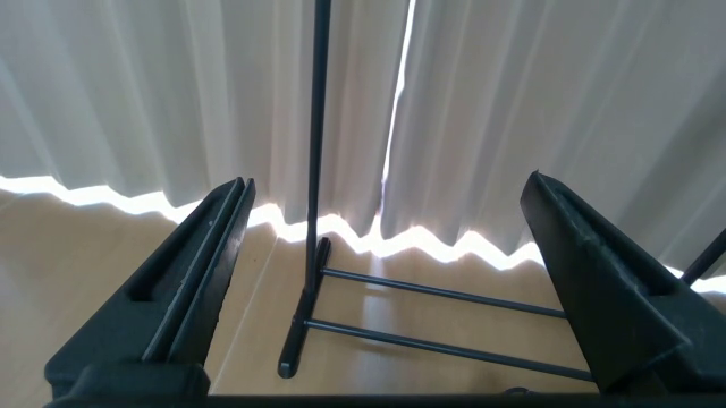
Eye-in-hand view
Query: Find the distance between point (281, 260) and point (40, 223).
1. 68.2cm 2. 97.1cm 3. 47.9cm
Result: 1.
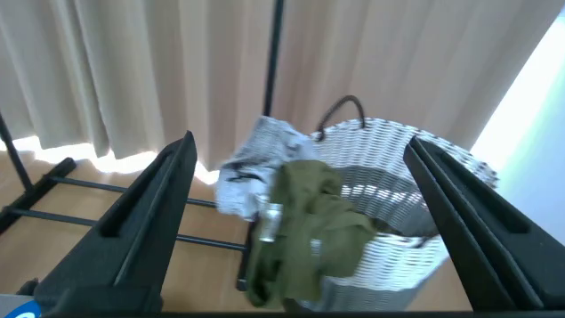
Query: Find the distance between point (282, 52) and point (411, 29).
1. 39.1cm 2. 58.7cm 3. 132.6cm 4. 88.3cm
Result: 1.
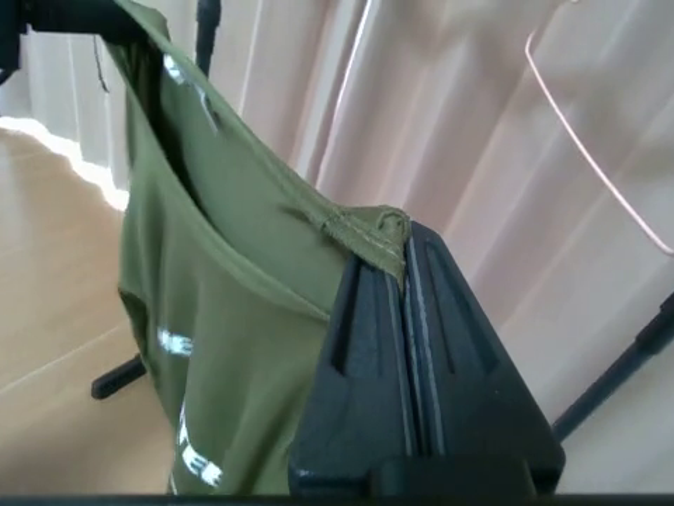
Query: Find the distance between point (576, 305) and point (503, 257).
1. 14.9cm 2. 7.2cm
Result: 1.
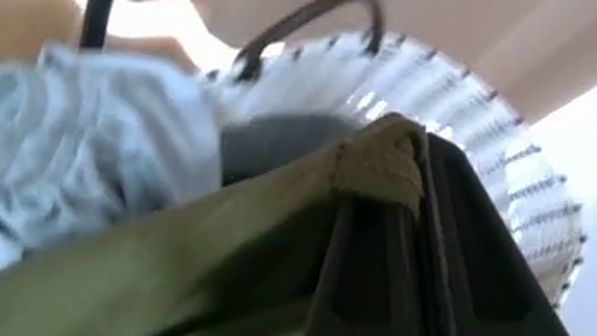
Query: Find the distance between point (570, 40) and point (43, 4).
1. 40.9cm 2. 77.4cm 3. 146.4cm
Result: 2.
